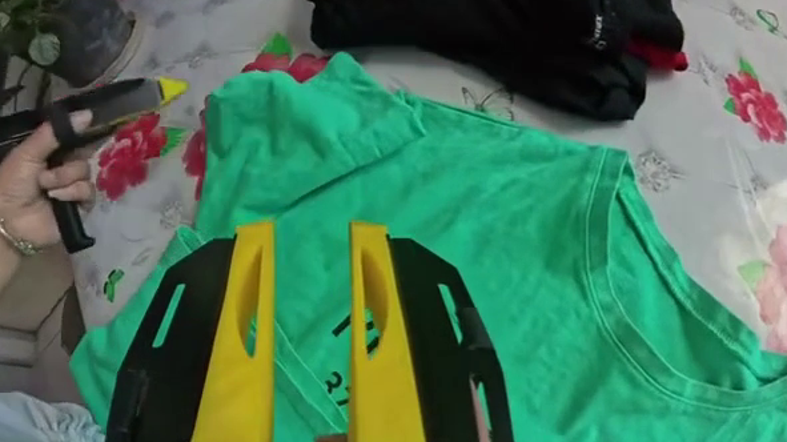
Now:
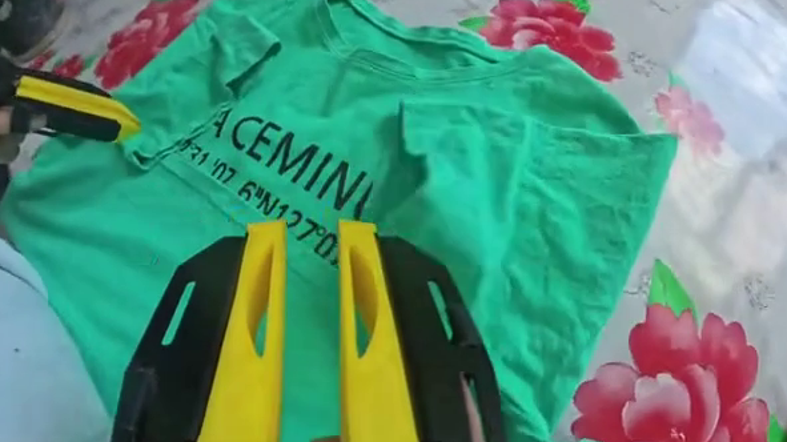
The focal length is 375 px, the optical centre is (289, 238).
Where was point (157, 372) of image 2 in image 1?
on the gripper
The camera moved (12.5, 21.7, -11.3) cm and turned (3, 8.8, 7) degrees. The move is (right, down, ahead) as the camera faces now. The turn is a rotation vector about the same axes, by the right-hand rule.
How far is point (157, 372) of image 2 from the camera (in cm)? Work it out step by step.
In image 1: it moves with the camera, so can't triangulate
Depth by eye ≈ 7.4 cm
